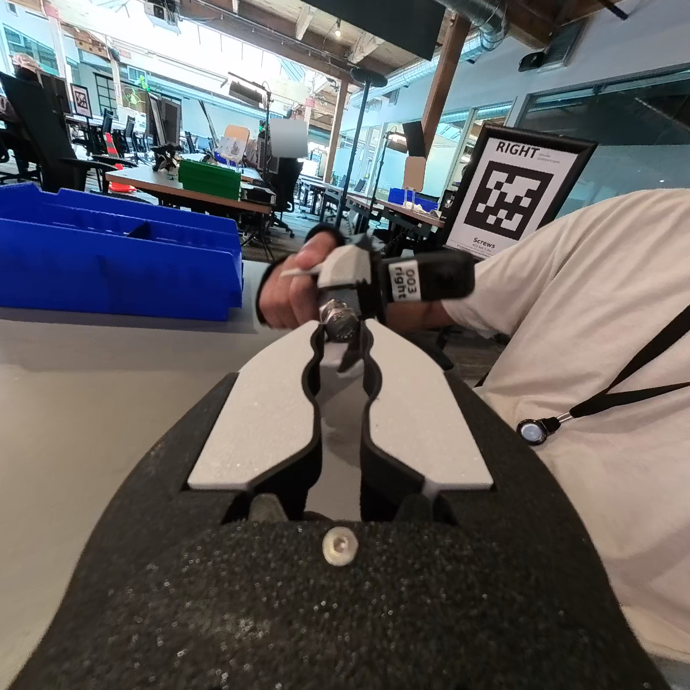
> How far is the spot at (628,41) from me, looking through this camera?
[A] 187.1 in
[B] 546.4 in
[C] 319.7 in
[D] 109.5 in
[D] 109.5 in
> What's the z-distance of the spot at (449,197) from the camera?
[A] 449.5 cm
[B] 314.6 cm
[B] 314.6 cm
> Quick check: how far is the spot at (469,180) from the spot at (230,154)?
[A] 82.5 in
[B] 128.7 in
[A] 82.5 in
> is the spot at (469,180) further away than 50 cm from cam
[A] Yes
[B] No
[A] Yes
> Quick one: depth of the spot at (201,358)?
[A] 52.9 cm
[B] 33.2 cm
[B] 33.2 cm
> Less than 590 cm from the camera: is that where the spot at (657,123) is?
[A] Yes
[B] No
[A] Yes
